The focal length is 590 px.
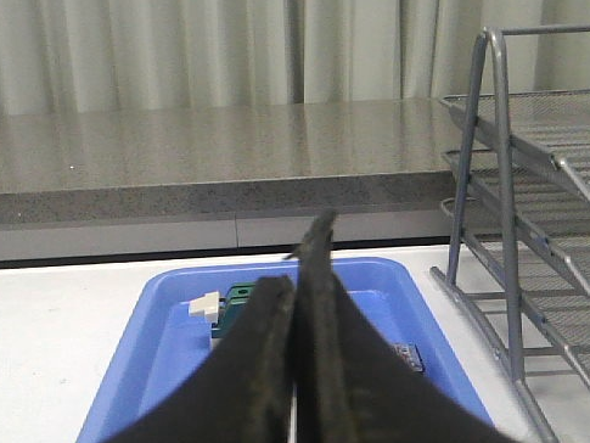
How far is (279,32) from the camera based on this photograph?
1202mm

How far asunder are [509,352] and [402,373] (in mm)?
412

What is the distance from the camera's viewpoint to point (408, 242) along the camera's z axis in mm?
752

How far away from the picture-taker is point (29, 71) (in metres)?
1.24

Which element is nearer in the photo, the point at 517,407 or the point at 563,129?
the point at 517,407

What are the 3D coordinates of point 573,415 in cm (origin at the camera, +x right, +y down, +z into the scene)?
(19.8, 13.7, 44.0)

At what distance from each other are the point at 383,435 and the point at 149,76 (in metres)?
1.23

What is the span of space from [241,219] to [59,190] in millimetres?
216

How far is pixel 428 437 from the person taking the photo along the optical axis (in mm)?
68

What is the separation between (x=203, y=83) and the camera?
1.25 m

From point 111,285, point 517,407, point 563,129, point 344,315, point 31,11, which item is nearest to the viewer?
point 344,315

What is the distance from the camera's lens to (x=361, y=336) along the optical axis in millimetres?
91

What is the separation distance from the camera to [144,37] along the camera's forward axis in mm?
1189

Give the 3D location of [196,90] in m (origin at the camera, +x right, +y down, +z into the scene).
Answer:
(-0.212, -0.280, 1.263)

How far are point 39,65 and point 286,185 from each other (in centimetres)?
80.2

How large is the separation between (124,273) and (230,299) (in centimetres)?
23.3

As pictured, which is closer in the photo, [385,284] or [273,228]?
[385,284]

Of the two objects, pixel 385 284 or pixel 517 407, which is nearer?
pixel 517 407

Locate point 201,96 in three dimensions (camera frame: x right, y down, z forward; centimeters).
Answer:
(-20.1, -26.8, 126.5)

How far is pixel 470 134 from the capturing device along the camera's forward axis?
0.51m

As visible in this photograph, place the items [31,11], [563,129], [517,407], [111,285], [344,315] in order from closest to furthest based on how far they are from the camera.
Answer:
[344,315]
[517,407]
[563,129]
[111,285]
[31,11]

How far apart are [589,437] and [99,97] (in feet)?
3.65

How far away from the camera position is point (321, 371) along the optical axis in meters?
0.08
